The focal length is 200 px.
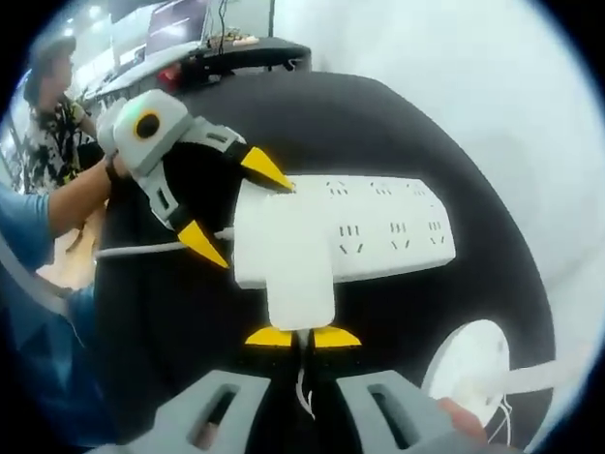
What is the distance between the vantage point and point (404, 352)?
131mm

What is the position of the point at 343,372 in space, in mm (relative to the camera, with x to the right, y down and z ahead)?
(15, 53, 60)

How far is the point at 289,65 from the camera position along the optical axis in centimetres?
99.3

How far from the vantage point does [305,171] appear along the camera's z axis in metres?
0.230

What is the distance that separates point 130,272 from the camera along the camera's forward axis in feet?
0.469

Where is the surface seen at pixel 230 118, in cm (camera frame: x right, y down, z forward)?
(-11.8, -18.0, 29.0)

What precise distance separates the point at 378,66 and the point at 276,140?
0.595m

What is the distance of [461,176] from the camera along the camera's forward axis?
0.278 meters

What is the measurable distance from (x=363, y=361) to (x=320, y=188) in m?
0.141

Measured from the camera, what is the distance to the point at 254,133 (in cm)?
26.8

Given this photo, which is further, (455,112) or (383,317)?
(455,112)

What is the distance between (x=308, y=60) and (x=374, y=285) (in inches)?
52.79

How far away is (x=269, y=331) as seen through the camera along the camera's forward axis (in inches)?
3.54

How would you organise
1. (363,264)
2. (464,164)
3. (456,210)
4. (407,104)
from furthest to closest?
1. (407,104)
2. (464,164)
3. (456,210)
4. (363,264)

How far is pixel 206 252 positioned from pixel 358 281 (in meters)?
0.124

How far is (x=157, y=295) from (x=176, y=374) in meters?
0.070

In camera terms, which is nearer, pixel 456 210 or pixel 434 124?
pixel 456 210

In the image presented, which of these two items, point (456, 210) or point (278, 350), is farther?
point (456, 210)

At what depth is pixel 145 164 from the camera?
0.134m

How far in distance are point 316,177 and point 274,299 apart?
0.421 ft

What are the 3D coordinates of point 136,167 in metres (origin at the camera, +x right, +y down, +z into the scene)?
(-0.143, -0.052, 0.128)

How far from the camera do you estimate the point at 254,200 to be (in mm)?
159

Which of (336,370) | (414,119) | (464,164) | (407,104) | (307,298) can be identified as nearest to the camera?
(336,370)
